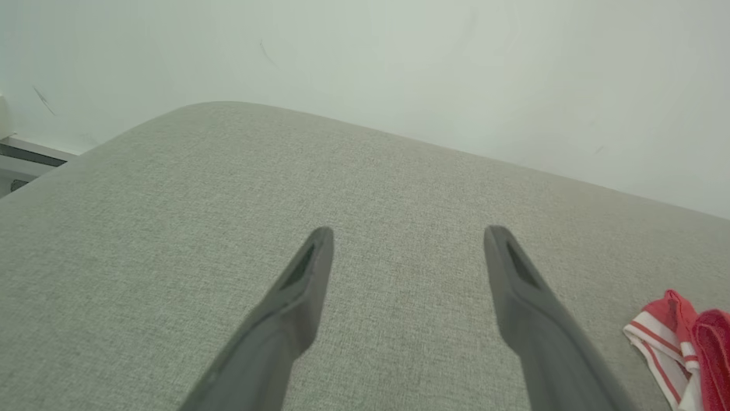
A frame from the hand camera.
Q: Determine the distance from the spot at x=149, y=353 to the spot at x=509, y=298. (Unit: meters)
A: 0.186 meters
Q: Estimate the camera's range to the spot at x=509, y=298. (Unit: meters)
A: 0.078 meters
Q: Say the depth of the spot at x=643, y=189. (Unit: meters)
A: 0.597 meters
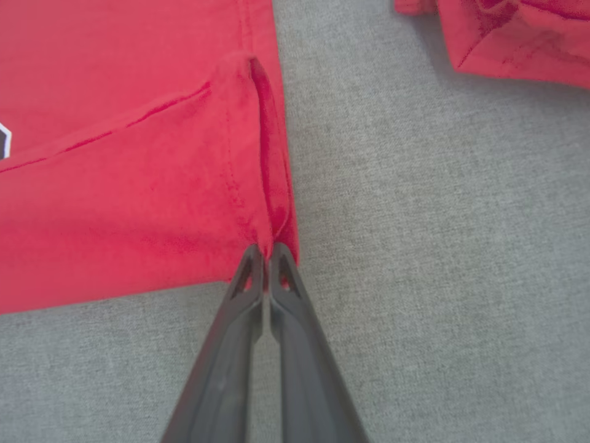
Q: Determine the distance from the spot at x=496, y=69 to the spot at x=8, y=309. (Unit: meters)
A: 0.239 meters
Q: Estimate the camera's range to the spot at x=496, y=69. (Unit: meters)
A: 0.123 meters
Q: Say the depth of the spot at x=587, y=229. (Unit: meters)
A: 0.125 meters
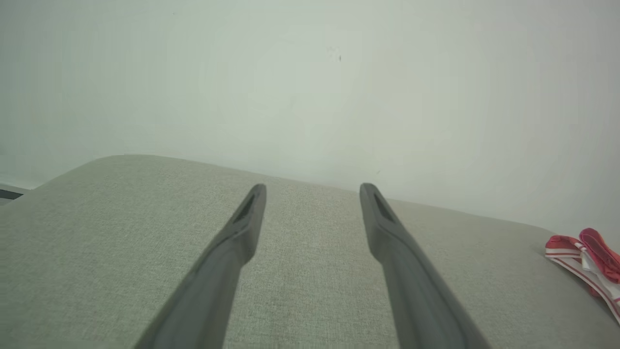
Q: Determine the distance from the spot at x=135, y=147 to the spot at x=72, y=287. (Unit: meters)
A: 0.496 meters
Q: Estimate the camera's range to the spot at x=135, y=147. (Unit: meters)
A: 0.583 meters
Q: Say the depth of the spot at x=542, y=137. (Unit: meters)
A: 0.610 meters
